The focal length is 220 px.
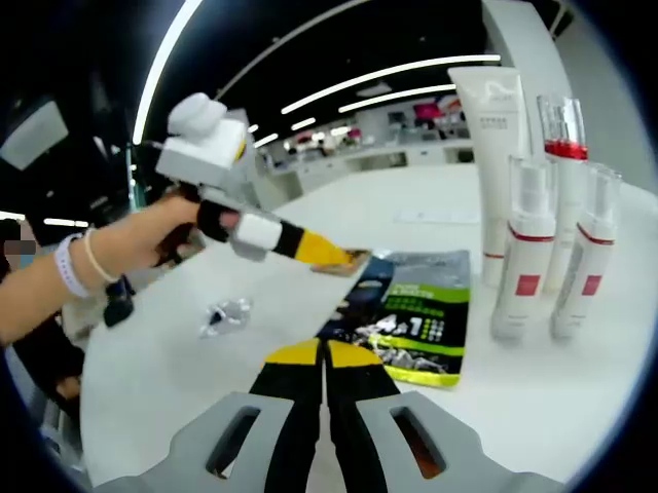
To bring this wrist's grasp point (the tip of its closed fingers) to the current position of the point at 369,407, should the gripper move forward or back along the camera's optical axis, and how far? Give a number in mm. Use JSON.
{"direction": "back", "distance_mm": 70}

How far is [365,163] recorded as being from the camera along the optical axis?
222.0 cm

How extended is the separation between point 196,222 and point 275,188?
317.7 centimetres

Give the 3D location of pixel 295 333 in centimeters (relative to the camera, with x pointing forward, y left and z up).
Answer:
(18.6, 2.8, -8.0)

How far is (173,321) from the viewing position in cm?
24.4

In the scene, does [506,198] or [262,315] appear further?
[262,315]

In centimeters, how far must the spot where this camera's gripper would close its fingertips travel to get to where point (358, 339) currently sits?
3.8

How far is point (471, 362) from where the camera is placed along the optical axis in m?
0.108

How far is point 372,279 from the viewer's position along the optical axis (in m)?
0.224

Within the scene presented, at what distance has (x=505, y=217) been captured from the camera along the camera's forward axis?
0.126m

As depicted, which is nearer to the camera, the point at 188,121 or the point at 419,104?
the point at 188,121

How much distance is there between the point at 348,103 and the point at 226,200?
4.204 meters

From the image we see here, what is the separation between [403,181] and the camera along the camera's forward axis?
614 millimetres

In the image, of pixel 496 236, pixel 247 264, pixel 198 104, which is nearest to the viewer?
pixel 198 104

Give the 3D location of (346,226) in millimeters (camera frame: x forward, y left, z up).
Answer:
(386, -36, 34)

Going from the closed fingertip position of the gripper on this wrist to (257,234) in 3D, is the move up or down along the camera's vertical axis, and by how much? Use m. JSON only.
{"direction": "up", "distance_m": 0.064}

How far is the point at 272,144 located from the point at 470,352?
183.23 inches

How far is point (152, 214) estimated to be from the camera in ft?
0.449

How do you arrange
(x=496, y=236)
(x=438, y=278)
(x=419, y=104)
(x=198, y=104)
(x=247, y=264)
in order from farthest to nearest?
1. (x=419, y=104)
2. (x=247, y=264)
3. (x=438, y=278)
4. (x=496, y=236)
5. (x=198, y=104)

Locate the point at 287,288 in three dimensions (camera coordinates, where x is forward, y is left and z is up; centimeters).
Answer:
(26.0, 4.8, -5.2)

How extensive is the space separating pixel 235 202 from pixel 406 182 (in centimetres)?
55.8

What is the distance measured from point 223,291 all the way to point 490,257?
33.3cm

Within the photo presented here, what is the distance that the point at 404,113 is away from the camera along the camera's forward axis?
314.1cm

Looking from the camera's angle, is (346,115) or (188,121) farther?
(346,115)

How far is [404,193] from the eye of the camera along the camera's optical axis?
1.610 ft

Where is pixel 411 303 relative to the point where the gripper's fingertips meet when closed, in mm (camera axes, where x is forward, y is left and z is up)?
(45, -62, 6)

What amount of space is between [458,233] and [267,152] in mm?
4456
